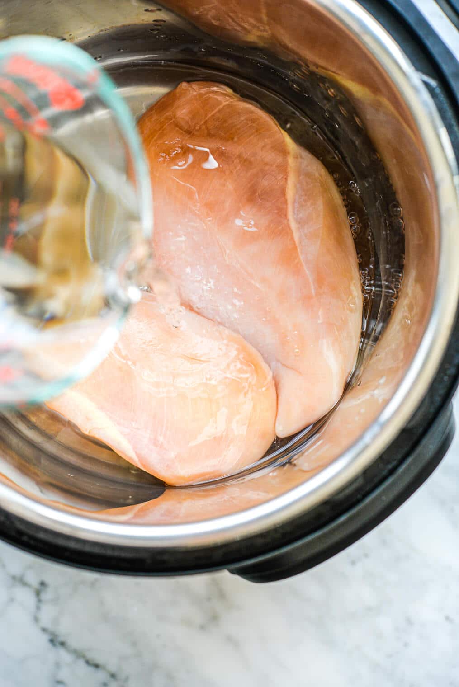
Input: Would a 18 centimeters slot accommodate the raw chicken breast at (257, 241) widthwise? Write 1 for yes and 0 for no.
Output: 1
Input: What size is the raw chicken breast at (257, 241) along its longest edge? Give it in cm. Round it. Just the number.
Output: 18
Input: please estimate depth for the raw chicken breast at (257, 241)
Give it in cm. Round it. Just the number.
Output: 39
